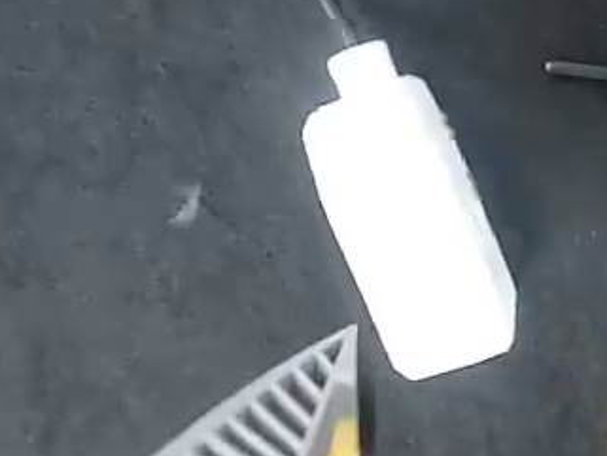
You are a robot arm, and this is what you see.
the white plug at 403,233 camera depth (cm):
14
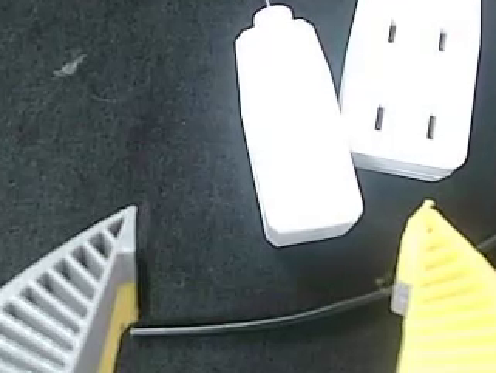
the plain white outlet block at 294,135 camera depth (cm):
15
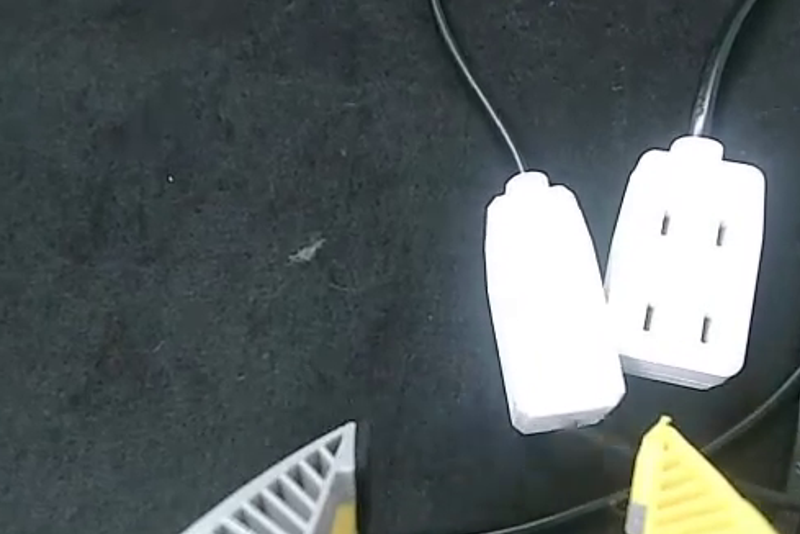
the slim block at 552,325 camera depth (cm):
14
